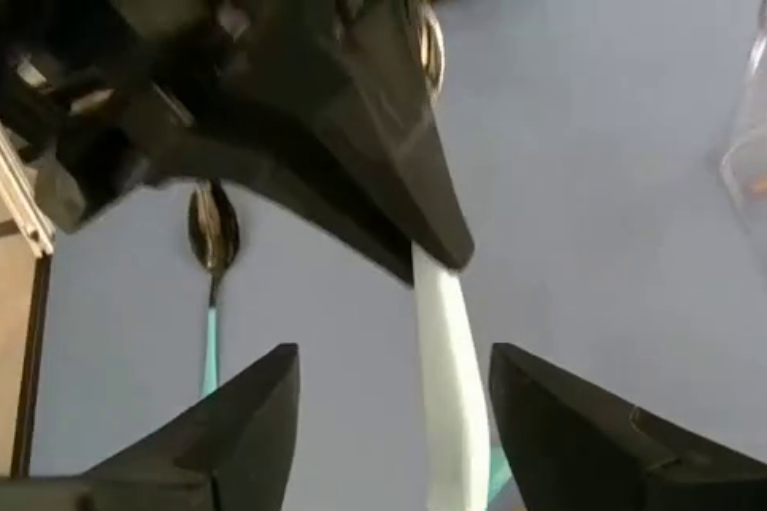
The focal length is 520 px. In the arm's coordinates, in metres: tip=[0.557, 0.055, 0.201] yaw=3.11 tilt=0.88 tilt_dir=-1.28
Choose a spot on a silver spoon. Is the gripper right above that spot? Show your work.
Silver spoon: at (213, 229)
Spot straight below the gripper: (426, 386)
Error right in the picture ≈ -0.174 m
Error up in the picture ≈ 0.159 m
Picture right, in the arm's axes = (cos(yaw), sin(yaw)) = (cos(3.11), sin(3.11)) = (-1.000, 0.032)
Picture up, in the arm's axes = (-sin(yaw), cos(yaw)) = (-0.032, -1.000)
Move = error right * picture right + error up * picture up = -0.174 * (-1.000, 0.032) + 0.159 * (-0.032, -1.000) = (0.169, -0.165) m
Goal = tip + move = (0.557, 0.055) + (0.169, -0.165) = (0.726, -0.110) m
Distance to move = sqrt(0.169^2 + (-0.165)^2) = 0.236 m
Lined up (within 0.02 m)? 0.236 >= 0.02, so no
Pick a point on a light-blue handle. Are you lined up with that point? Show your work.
Light-blue handle: at (210, 348)
Spot straight below the gripper: (426, 386)
Error right in the picture ≈ -0.182 m
Error up in the picture ≈ 0.080 m
Picture right, in the arm's axes = (cos(yaw), sin(yaw)) = (cos(3.11), sin(3.11)) = (-1.000, 0.032)
Picture up, in the arm's axes = (-sin(yaw), cos(yaw)) = (-0.032, -1.000)
Move = error right * picture right + error up * picture up = -0.182 * (-1.000, 0.032) + 0.080 * (-0.032, -1.000) = (0.179, -0.086) m
Goal = tip + move = (0.557, 0.055) + (0.179, -0.086) = (0.736, -0.031) m
Distance to move = sqrt(0.179^2 + (-0.086)^2) = 0.199 m
Lined up (within 0.02 m)? 0.199 >= 0.02, so no
